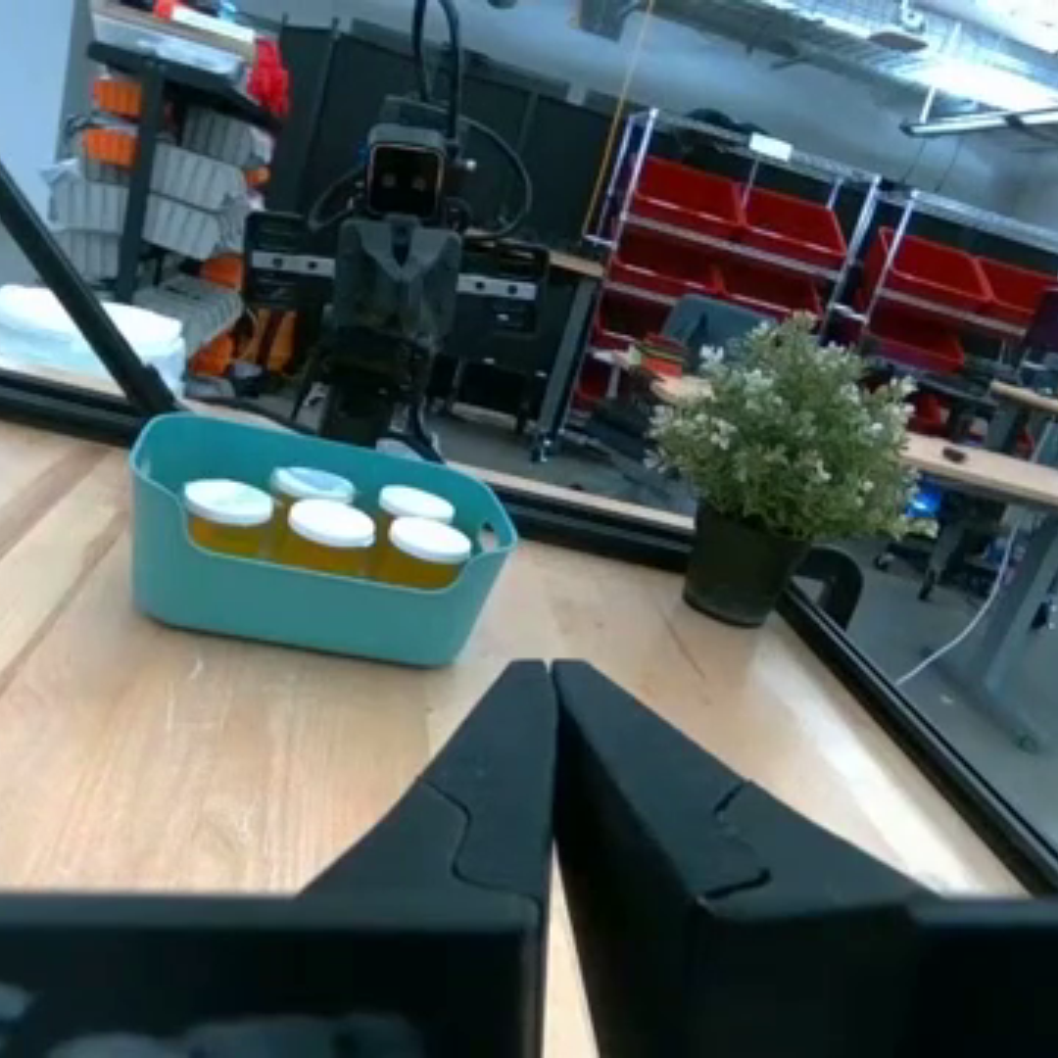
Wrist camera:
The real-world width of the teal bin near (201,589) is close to 184 millimetres.
